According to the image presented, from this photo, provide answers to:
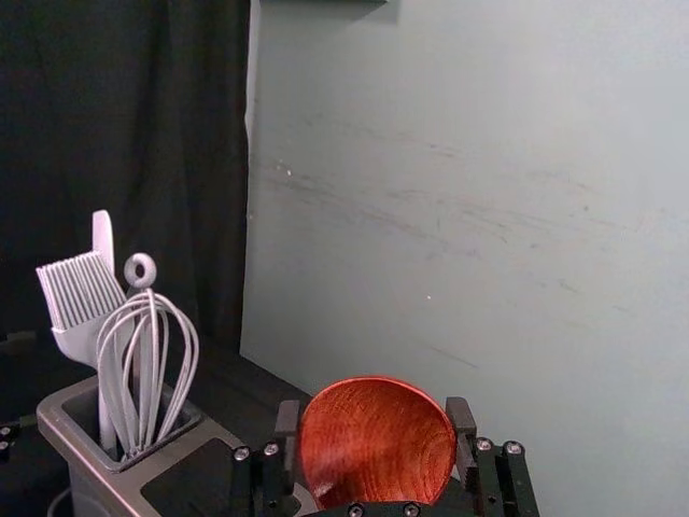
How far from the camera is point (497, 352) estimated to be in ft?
2.239

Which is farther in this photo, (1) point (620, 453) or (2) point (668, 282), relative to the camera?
(1) point (620, 453)

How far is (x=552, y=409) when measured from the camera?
65.9 centimetres

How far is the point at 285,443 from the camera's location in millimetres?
139

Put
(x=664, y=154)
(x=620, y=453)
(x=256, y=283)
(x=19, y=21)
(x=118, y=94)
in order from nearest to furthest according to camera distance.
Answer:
(x=664, y=154) → (x=19, y=21) → (x=620, y=453) → (x=118, y=94) → (x=256, y=283)

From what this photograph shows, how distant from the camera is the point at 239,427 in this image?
0.471 m

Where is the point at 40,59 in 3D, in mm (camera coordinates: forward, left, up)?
(603, 436, 286)

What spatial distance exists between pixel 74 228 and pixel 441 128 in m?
0.636

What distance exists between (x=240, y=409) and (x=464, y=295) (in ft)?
1.276

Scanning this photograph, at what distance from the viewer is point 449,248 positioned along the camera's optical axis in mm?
681

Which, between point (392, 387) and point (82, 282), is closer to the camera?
point (392, 387)

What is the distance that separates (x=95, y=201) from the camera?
728mm

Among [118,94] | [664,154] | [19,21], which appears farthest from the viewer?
[118,94]

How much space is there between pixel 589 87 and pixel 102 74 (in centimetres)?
70.3

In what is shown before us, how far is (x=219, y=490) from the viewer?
0.202 meters

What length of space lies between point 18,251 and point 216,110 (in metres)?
0.404

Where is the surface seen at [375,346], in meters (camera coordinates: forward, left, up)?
(0.805, -0.059, -0.165)

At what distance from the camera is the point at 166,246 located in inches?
32.85

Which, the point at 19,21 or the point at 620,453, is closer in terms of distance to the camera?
the point at 19,21

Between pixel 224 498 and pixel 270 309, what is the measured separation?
0.732 meters

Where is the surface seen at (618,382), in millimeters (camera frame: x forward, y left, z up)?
(601, -392, -177)

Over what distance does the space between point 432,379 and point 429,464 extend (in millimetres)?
637

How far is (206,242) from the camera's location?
0.859m
